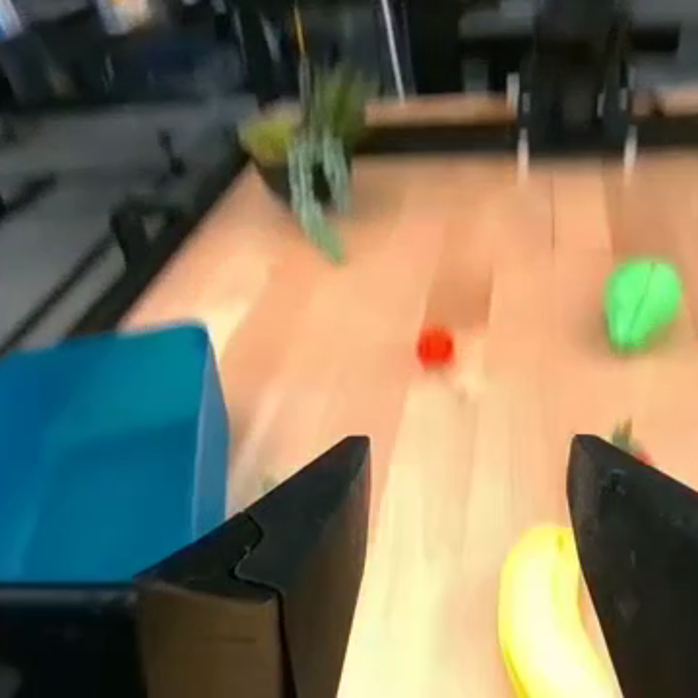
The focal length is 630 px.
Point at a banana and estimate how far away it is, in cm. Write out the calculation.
Position in the image: (555, 667)
Edges: (498, 633), (578, 610)
Span in pixels = √((578 − 498)² + (633 − 610)²) = 83 px
Real span ≈ 3.4 cm
Distance from the camera = focal length × real span ÷ span in pixels = 630 × 3.4 ÷ 83 = 25.8 cm
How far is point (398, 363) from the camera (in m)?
0.43
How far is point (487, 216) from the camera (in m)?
0.57
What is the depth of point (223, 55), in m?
2.85
